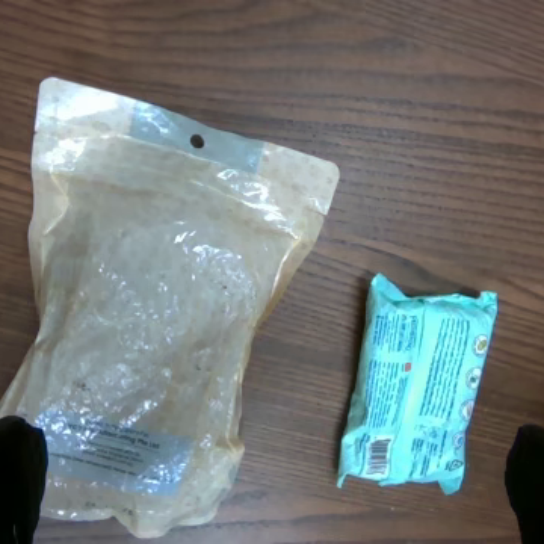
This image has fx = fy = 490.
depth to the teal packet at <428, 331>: 275 mm
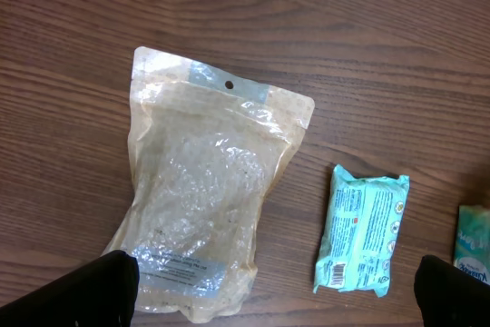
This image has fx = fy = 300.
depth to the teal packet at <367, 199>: 275 mm
